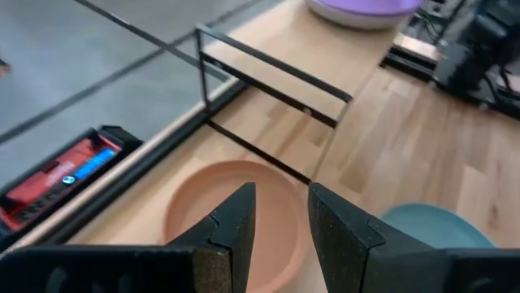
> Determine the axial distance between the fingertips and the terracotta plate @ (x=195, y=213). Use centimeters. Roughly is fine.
about 21 cm
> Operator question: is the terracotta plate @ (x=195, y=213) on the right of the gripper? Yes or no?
no
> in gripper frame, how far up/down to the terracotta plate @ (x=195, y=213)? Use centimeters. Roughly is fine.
down by 15 cm
